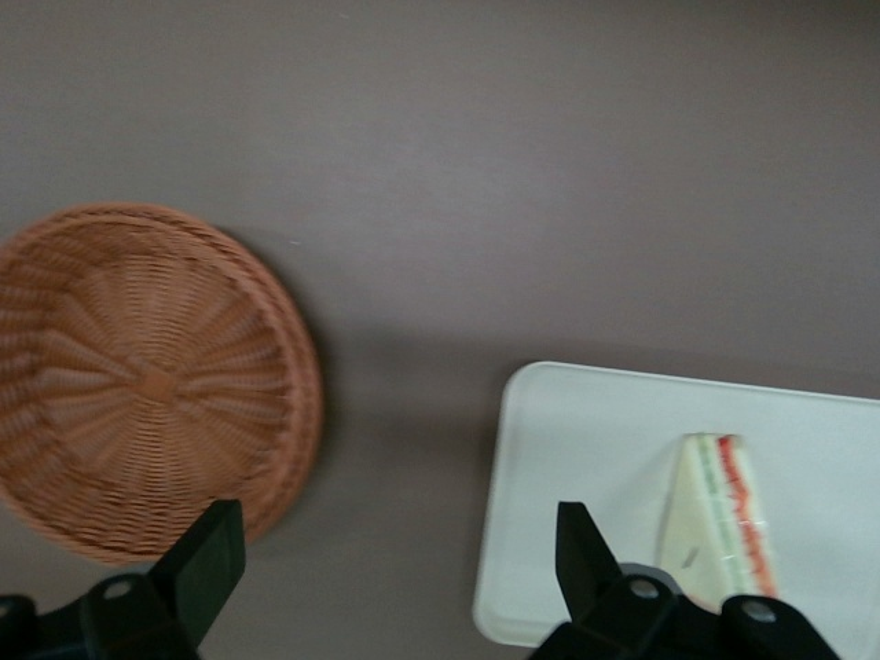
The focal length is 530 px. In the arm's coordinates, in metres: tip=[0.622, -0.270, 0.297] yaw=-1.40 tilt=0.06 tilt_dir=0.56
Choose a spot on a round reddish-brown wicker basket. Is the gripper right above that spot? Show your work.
Round reddish-brown wicker basket: pixel (160, 381)
Going straight down, the gripper lands at: (435, 358)
Error right in the image ~ -0.234 m
Error up in the image ~ -0.015 m
Image right, in the arm's axes = (cos(yaw), sin(yaw)) = (cos(-1.40), sin(-1.40)) = (0.170, -0.985)
Image up, in the arm's axes = (-sin(yaw), cos(yaw)) = (0.985, 0.170)
Move = error right * image right + error up * image up = -0.234 * (0.170, -0.985) + (-0.015) * (0.985, 0.170) = (-0.055, 0.228) m
Target = tip + move = (0.622, -0.270) + (-0.055, 0.228) = (0.567, -0.042) m
Distance to move = sqrt((-0.055)**2 + 0.228**2) = 0.235 m
Lined up (within 0.02 m)? 0.235 >= 0.02, so no
